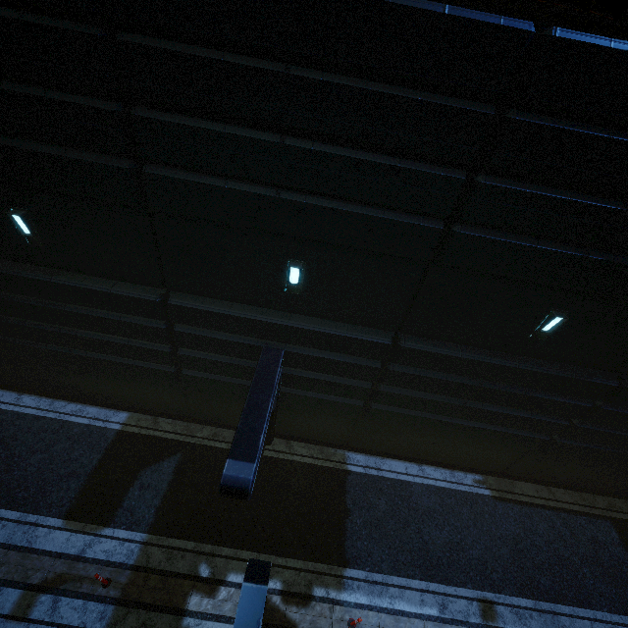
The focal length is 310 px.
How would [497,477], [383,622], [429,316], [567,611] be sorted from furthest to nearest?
[497,477] → [567,611] → [383,622] → [429,316]

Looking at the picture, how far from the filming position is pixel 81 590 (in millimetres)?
7969

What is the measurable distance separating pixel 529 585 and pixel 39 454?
51.9ft

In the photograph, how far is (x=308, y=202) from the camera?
5902 millimetres

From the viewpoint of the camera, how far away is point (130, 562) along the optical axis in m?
8.54

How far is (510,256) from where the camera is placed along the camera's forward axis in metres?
6.16

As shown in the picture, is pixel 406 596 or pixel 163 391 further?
pixel 163 391

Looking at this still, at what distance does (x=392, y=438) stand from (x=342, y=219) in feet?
27.7

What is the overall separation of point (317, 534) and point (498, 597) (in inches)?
217

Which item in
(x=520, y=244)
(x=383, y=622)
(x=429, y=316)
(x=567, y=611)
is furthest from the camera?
(x=567, y=611)

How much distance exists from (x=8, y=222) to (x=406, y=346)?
978 centimetres

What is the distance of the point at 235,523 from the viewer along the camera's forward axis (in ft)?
31.3

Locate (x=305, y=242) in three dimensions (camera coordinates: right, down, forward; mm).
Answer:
(-177, -1512, 6676)

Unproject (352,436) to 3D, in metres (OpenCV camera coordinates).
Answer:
(1.41, 4.44, 11.42)

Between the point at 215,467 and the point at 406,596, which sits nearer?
the point at 406,596

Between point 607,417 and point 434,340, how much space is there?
573 cm

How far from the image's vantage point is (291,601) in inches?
331

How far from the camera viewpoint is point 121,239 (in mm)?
7109

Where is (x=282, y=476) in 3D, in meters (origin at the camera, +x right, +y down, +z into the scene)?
(-1.09, 5.57, 10.77)

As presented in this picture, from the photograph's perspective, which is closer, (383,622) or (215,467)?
(383,622)

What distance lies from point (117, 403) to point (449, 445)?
12.2m

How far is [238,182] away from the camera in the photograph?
233 inches

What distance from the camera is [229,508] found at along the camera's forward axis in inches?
386
